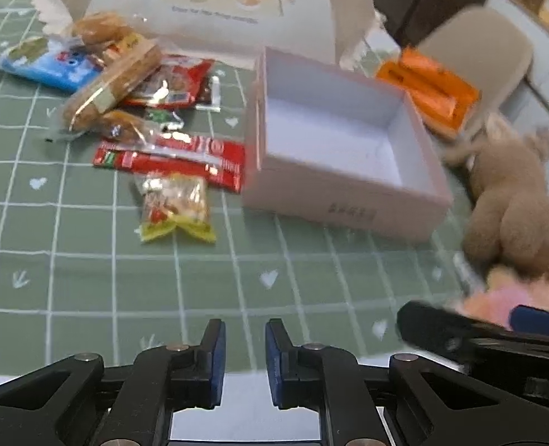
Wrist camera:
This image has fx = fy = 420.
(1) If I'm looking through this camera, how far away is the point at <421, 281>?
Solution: It's 41.4 centimetres away.
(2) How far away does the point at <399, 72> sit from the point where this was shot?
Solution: Depth: 58.8 centimetres.
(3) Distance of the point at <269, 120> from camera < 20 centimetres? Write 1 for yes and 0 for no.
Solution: 0
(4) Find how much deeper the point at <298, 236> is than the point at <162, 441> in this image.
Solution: 33.4 centimetres.
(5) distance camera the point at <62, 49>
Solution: Around 44.3 centimetres.
